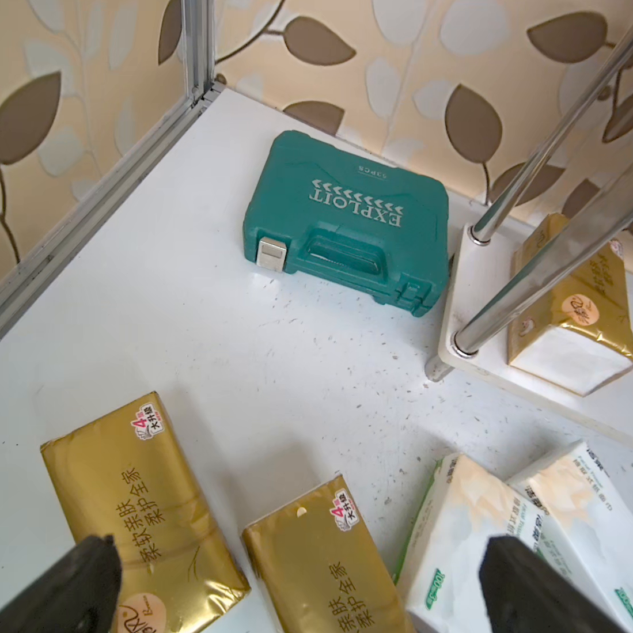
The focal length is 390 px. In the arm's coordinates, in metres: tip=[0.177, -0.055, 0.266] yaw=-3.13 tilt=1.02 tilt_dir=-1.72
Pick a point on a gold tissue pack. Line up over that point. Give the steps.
Gold tissue pack: at (125, 483)
Where the gripper would land: (232, 571)
Gap right in the image ≈ -0.077 m
Gap up in the image ≈ 0.049 m
Image right, in the arm's axes = (cos(yaw), sin(yaw)) = (cos(-3.13), sin(-3.13)) = (-1.000, -0.012)
Image up, in the arm's axes = (-sin(yaw), cos(yaw)) = (0.012, -1.000)
Move = gap right × image right + gap up × image up = -0.077 × (-1.000, -0.012) + 0.049 × (0.012, -1.000) = (0.078, -0.048) m
Goal = tip + move = (0.177, -0.055) + (0.078, -0.048) = (0.255, -0.103) m
Length of the move = √(0.078² + (-0.048)²) = 0.092 m
Lined up before the move (within 0.02 m)? 0.092 ≥ 0.02, so no
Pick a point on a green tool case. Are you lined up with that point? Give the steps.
Green tool case: at (347, 219)
Where the gripper would land: (232, 571)
Gap right in the image ≈ 0.108 m
Gap up in the image ≈ 0.340 m
Image right, in the arm's axes = (cos(yaw), sin(yaw)) = (cos(-3.13), sin(-3.13)) = (-1.000, -0.012)
Image up, in the arm's axes = (-sin(yaw), cos(yaw)) = (0.012, -1.000)
Move = gap right × image right + gap up × image up = 0.108 × (-1.000, -0.012) + 0.340 × (0.012, -1.000) = (-0.104, -0.341) m
Goal = tip + move = (0.177, -0.055) + (-0.104, -0.341) = (0.073, -0.396) m
Length of the move = √((-0.104)² + (-0.341)²) = 0.357 m
Lined up (within 0.02 m)? 0.357 ≥ 0.02, so no
